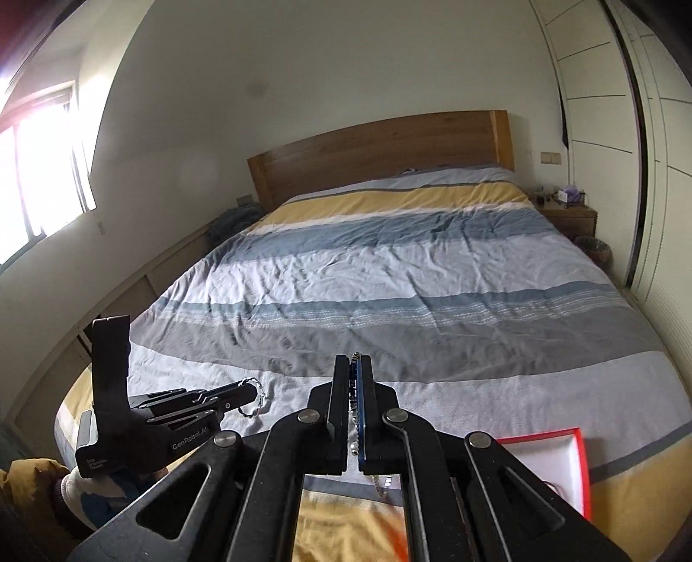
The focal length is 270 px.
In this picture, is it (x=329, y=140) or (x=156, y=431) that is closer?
(x=156, y=431)

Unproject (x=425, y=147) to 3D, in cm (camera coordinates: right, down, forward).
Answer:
(45.7, -92.5, 145.0)

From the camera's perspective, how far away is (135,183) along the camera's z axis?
120.6 centimetres

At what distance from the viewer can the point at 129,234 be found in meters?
1.227

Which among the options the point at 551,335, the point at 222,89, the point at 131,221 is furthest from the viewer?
the point at 222,89

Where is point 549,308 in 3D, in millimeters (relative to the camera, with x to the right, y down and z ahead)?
(422, 31, 460)

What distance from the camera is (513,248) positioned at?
2.347 ft

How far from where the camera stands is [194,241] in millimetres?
1764

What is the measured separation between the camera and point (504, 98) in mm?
1153

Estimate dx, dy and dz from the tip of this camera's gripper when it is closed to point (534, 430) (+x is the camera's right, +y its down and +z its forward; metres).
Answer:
(0.249, 0.151, 0.139)

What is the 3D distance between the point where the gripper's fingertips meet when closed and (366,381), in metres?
0.029

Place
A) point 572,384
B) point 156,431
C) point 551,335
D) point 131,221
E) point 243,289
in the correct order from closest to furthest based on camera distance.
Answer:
1. point 156,431
2. point 572,384
3. point 551,335
4. point 243,289
5. point 131,221

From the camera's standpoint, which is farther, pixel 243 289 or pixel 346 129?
pixel 346 129

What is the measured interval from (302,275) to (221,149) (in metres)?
1.708

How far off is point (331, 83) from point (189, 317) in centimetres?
165.1

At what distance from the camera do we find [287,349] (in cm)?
55.1

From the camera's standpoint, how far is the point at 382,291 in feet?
2.194

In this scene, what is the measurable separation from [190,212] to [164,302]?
1.141 meters

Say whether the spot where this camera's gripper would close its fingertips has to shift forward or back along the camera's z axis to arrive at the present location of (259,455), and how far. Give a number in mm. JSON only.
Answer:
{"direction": "back", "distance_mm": 65}

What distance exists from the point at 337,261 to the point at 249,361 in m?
0.465

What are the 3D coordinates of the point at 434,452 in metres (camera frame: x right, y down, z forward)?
(0.022, 0.043, 0.061)

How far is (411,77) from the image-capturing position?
4.078 feet

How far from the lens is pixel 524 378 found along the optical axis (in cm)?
34.1

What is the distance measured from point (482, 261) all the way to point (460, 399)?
1.528 feet

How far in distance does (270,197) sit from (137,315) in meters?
1.303

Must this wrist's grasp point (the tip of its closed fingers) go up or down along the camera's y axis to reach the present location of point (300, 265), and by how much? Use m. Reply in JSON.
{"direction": "up", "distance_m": 0.138}

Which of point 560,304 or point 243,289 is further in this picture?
point 243,289
